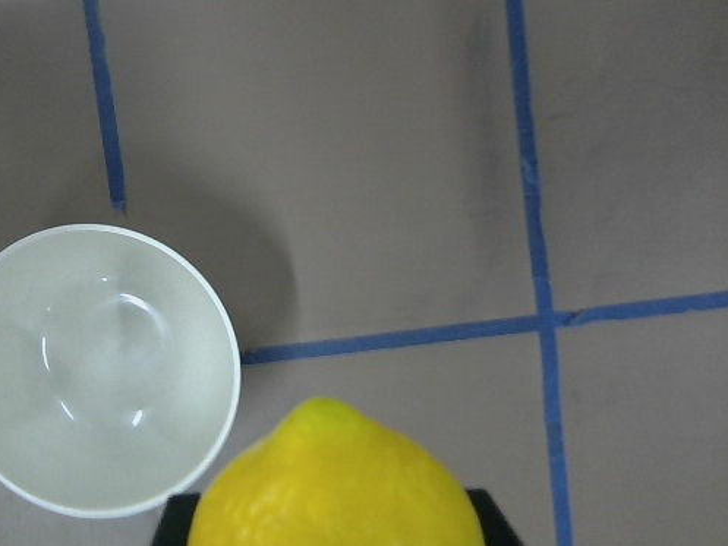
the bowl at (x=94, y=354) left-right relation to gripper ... Left.
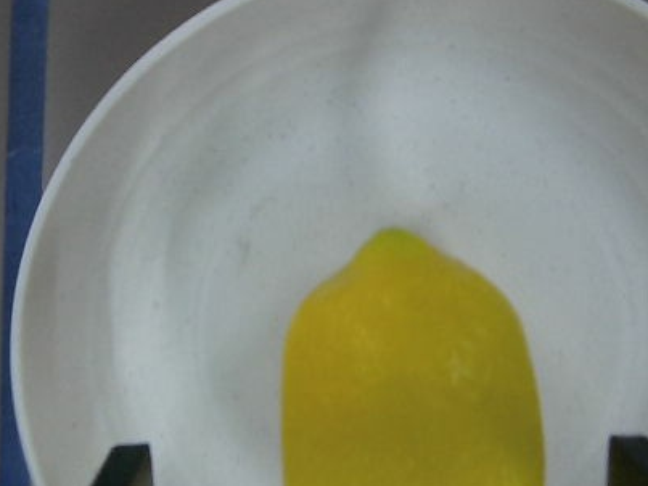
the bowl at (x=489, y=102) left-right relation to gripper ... Right.
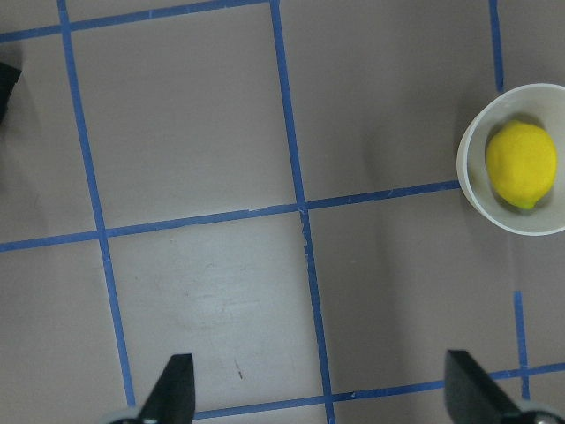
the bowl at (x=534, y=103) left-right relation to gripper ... Right.
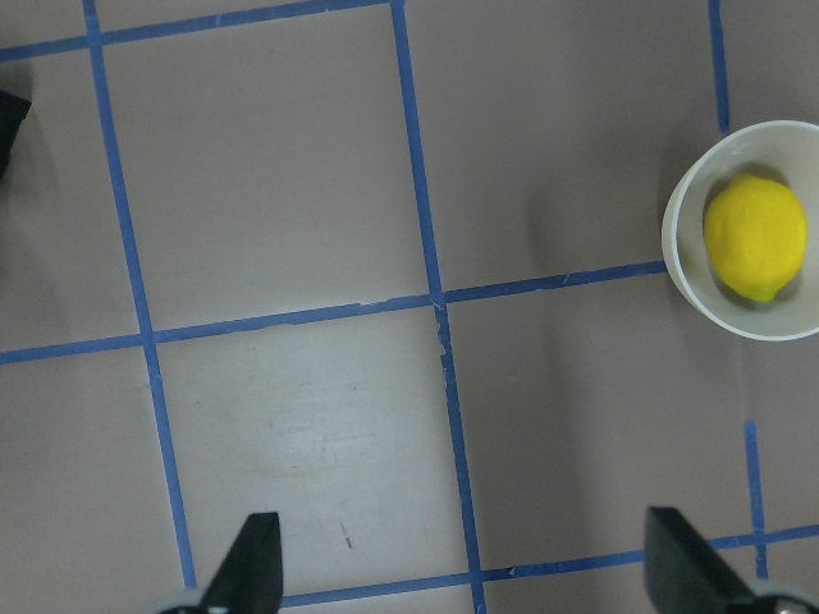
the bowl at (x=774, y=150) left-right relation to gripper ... Right.
